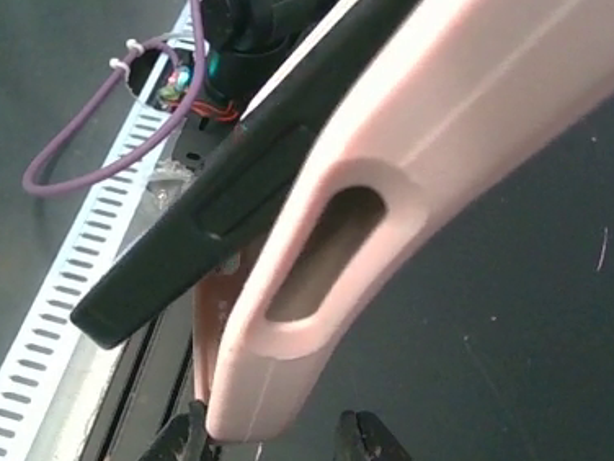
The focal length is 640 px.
<question>which of the spot at pixel x=520, y=424 and the case seen at x=479, y=76 does the camera see from farther away</question>
<answer>spot at pixel x=520, y=424</answer>
<question>Who is nearer to the camera, the perforated white rail seen at x=23, y=402 or the spot at pixel x=100, y=239?</question>
<answer>perforated white rail seen at x=23, y=402</answer>
<question>Depth to the spot at pixel x=560, y=452, please. Use millimeters. Digits only.</question>
<answer>412</answer>
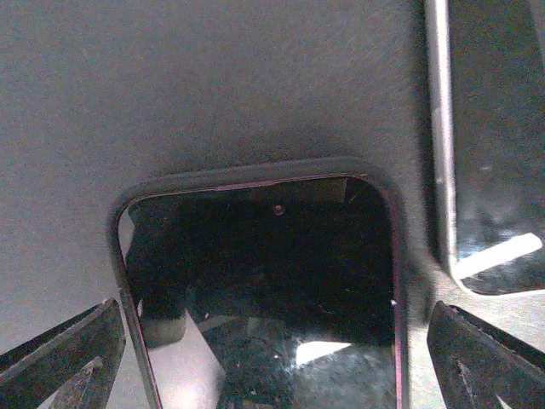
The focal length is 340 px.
<question>Depth to the dark case seen at x=264, y=290, please. Use millimeters. Digits only.</question>
<answer>87</answer>
